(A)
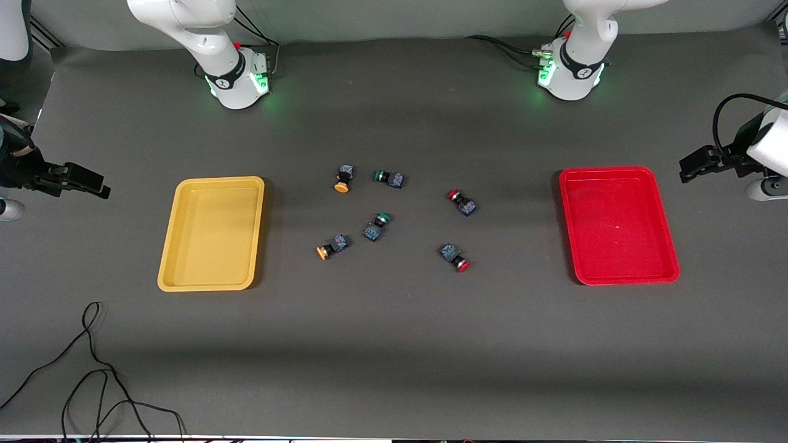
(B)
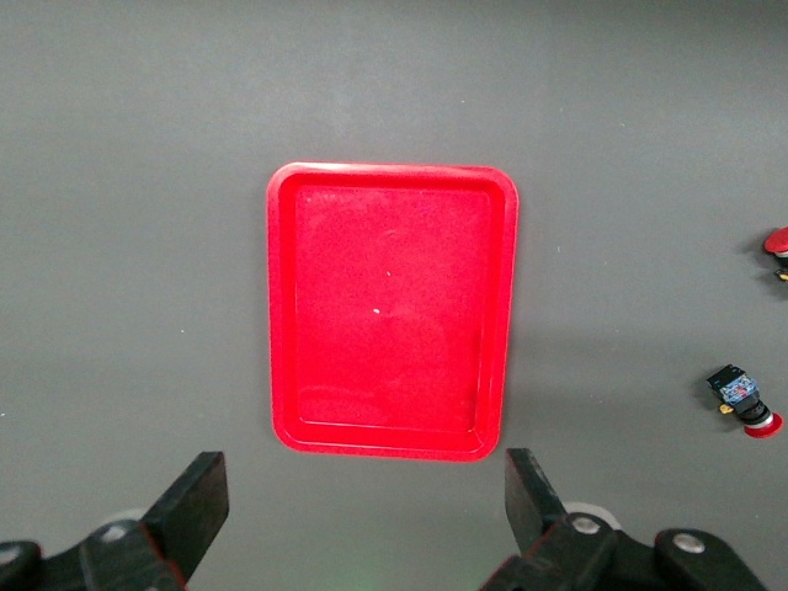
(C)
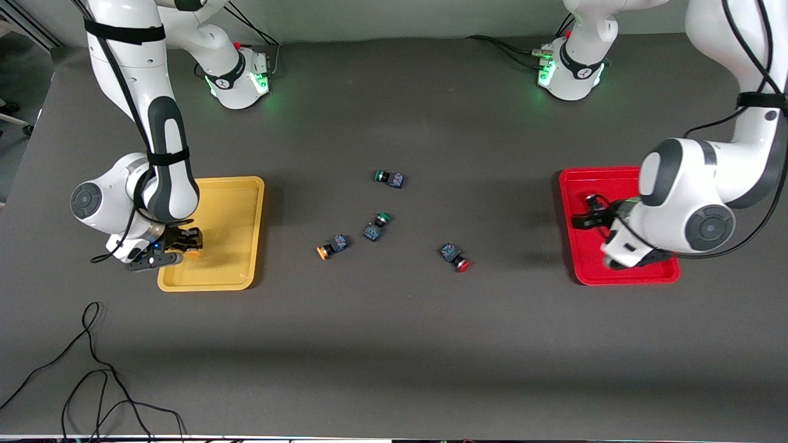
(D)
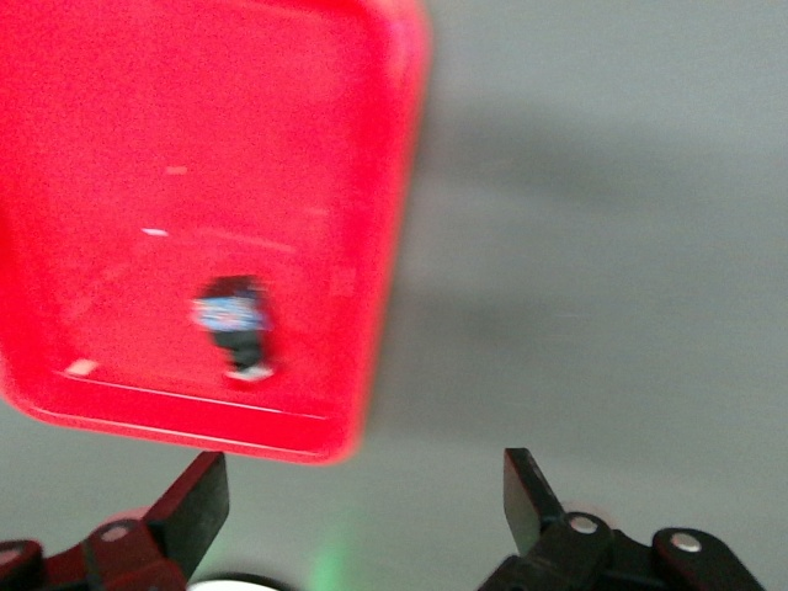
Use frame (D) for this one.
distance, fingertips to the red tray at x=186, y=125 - 21.9 cm
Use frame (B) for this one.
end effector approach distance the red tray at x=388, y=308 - 38.9 cm
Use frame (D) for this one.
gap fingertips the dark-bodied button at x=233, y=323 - 17.4 cm
